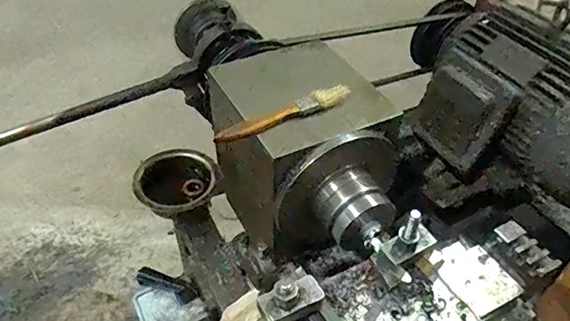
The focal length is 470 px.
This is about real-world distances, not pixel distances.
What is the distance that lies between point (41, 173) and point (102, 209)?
10.02 inches

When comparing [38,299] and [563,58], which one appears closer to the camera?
[563,58]

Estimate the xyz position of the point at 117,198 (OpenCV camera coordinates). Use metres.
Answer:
(-0.658, 0.150, 1.847)

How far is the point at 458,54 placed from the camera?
0.644 metres

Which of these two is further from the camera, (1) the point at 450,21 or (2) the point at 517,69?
(1) the point at 450,21

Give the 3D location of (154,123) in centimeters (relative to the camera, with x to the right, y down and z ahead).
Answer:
(-50.9, -14.4, 183.5)

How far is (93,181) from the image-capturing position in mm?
1814

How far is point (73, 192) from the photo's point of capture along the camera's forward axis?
179.8cm

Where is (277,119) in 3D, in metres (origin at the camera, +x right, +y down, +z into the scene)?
(-0.008, -0.041, 0.475)

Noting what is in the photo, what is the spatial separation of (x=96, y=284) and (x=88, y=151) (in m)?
0.546

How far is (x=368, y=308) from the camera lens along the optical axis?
435mm

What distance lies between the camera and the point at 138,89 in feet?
2.134

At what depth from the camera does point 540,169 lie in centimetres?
61.6

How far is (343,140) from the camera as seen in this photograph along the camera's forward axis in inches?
18.08

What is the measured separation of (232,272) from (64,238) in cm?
118.3

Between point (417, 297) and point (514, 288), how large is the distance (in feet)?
0.428

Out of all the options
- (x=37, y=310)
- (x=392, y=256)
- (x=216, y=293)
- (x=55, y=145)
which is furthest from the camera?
(x=55, y=145)

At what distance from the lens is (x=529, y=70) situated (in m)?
0.611

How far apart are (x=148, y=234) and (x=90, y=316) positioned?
0.329 meters

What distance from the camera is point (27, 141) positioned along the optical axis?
1693 mm

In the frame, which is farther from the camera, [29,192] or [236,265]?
[29,192]

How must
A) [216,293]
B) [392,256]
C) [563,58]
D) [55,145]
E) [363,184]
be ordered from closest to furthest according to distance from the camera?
1. [392,256]
2. [363,184]
3. [563,58]
4. [216,293]
5. [55,145]

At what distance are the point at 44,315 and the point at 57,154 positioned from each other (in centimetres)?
60.6
